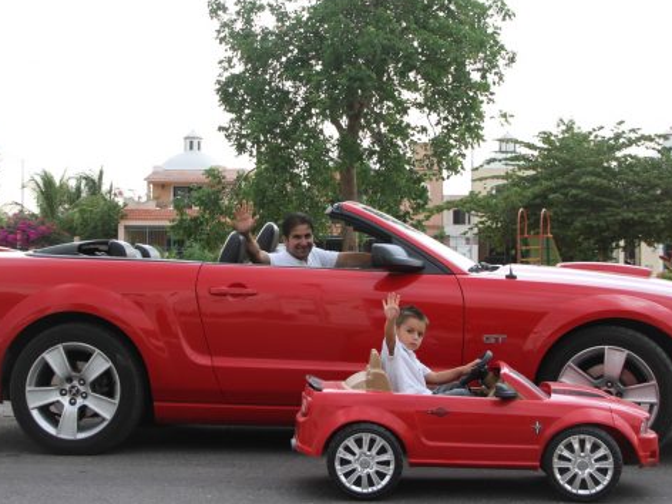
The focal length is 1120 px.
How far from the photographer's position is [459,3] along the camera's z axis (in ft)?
80.3

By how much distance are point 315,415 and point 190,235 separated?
23.9 m

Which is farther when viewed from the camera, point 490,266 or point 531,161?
point 531,161

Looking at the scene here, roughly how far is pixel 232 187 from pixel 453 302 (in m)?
22.5

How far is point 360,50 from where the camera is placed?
23.1 meters

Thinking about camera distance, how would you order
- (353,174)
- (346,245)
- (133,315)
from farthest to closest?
1. (353,174)
2. (346,245)
3. (133,315)

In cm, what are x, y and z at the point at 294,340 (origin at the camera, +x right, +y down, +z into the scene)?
(-25, 52, 660)

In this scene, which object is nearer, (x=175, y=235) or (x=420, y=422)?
(x=420, y=422)

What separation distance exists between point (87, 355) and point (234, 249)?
1093mm

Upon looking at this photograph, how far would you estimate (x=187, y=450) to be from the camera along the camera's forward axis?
705 cm

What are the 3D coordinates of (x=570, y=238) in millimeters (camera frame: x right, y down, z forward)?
(6521, -378, 31347)

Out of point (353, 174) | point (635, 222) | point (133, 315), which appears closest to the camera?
point (133, 315)

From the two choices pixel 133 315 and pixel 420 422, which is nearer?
pixel 420 422

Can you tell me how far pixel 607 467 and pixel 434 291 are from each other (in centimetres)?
155

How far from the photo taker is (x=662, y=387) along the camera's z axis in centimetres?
645

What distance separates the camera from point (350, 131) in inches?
975

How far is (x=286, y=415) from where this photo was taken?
6.70m

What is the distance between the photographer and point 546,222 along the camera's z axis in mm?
30426

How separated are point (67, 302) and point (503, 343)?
259 centimetres

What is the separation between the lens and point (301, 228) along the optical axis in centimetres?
709

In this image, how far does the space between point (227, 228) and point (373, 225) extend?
71.7 ft

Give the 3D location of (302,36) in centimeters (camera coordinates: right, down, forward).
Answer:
(-75, -483, 2509)

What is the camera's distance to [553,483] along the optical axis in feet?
18.3
